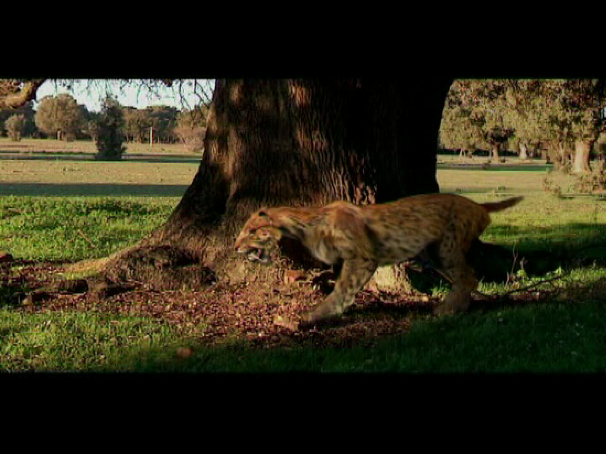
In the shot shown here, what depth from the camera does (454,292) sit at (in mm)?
5336

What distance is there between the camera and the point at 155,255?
26.7 feet

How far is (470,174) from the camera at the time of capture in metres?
39.5

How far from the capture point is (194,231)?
27.7 feet

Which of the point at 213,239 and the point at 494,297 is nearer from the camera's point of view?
the point at 494,297

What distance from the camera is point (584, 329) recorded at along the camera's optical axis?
6.25 m

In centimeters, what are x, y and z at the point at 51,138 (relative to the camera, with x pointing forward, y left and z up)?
(5632, 2023, 710)

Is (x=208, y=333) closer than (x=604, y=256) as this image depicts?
Yes

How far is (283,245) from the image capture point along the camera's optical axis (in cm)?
658

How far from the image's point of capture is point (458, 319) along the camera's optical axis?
225 inches

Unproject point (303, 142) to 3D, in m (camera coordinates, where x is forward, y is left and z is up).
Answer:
(7.18, -0.01, 0.86)

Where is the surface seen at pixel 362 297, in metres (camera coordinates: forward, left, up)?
(6.79, -0.58, -0.68)

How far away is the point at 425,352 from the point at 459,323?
44 centimetres

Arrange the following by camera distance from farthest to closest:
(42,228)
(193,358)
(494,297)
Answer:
(42,228), (494,297), (193,358)

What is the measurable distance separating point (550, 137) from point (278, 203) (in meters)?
15.9

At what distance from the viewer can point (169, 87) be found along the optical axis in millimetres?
8344

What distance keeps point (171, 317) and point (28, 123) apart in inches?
2268

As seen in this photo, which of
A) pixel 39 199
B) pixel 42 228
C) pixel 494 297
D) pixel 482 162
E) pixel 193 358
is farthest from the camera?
pixel 482 162

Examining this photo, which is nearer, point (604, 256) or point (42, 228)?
point (604, 256)

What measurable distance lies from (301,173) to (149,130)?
16.5 m

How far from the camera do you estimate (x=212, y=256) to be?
26.2 feet

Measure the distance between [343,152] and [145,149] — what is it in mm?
64338

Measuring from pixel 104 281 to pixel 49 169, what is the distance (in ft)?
107
